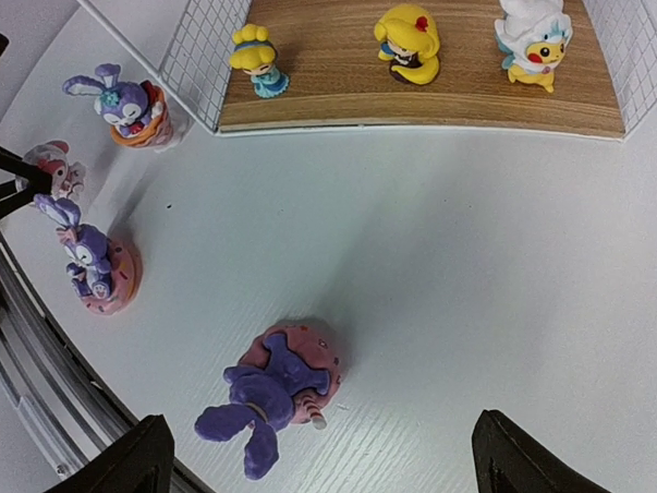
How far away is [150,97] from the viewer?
23.3 centimetres

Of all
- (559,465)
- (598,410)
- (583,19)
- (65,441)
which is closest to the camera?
(559,465)

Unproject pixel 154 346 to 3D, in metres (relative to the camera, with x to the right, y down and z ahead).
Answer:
(-0.128, 0.073, 0.248)

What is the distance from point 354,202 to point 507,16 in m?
0.150

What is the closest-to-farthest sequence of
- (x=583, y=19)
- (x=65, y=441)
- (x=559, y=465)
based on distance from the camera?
(x=559, y=465), (x=583, y=19), (x=65, y=441)

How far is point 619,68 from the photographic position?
0.655ft

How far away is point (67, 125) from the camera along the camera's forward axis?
1.087 ft

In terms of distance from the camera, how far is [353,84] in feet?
0.786

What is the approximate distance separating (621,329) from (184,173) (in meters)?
0.325

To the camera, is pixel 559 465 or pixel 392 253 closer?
pixel 559 465

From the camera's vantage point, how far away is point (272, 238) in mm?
243

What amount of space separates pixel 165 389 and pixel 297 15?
30.8 centimetres

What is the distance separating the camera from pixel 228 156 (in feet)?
0.870

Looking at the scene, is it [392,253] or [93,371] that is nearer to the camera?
[392,253]

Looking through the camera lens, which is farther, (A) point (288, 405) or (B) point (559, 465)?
(A) point (288, 405)

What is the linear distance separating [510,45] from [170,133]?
24.9 cm

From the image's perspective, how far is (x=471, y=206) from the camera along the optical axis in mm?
217

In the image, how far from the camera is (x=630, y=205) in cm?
19.1

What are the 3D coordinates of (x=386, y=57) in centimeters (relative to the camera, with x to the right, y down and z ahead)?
(3.9, -12.7, 22.9)

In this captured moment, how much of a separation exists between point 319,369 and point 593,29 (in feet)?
1.042

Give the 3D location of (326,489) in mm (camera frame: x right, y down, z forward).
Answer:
(-1, 151, 201)

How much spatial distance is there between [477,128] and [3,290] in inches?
18.43

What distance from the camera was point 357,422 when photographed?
206 mm
